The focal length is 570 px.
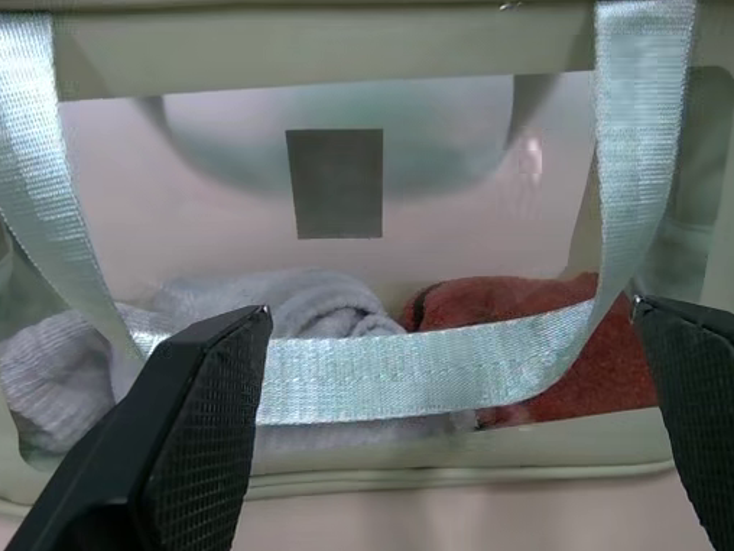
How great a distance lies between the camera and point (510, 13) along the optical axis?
0.138 meters

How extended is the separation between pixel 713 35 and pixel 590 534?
0.478ft

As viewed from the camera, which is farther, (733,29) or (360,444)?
(360,444)

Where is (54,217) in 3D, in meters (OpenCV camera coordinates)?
(-0.078, -0.015, 0.148)

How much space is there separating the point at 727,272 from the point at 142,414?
18.3 cm

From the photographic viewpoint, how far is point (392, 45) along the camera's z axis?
0.461ft

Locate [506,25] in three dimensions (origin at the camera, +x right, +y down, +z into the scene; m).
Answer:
(0.034, -0.062, 0.140)

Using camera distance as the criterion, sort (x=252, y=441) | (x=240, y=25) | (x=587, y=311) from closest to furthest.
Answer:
1. (x=252, y=441)
2. (x=240, y=25)
3. (x=587, y=311)

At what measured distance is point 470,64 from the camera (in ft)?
0.474

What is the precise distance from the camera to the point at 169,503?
6.2 centimetres

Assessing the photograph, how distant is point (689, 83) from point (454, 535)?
15.0 cm

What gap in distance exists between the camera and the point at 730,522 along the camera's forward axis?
69 millimetres

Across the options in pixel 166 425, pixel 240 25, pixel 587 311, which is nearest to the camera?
pixel 166 425

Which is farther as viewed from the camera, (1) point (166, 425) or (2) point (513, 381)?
(2) point (513, 381)

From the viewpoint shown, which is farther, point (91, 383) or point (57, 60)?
point (91, 383)

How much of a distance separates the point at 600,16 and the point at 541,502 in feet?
0.466

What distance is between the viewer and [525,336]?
0.607ft

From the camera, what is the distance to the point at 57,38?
135mm

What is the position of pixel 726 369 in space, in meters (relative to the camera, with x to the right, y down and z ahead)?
(0.047, 0.012, 0.071)

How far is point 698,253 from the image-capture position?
0.592 ft

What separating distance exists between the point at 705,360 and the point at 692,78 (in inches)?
4.48

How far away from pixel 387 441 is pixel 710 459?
127 millimetres

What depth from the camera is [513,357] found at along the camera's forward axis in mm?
186
